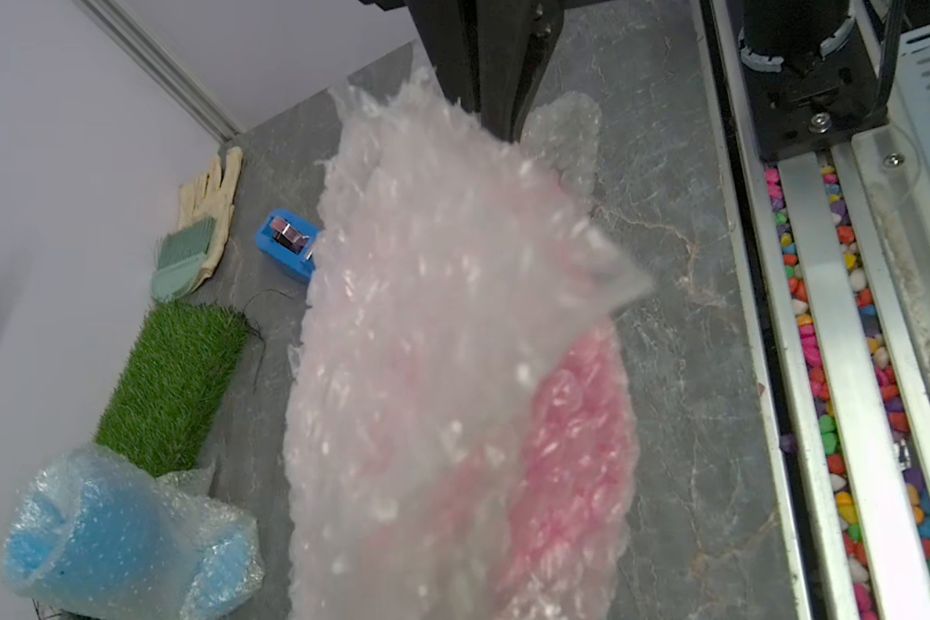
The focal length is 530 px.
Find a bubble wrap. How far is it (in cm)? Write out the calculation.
Position in the image: (128, 550)
Edges: (15, 513), (261, 569)
Size in the image = √((261 − 15)² + (569 − 513)²) = 252 px
Physical size ≈ 19.3 cm
Distance from the camera = focal length × physical size ÷ size in the image = 530 × 19.3 ÷ 252 = 40.6 cm
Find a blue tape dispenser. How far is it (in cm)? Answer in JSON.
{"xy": [285, 237], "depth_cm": 59.0}
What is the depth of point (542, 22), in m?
0.18
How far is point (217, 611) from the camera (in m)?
0.46
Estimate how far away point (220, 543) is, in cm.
47.7
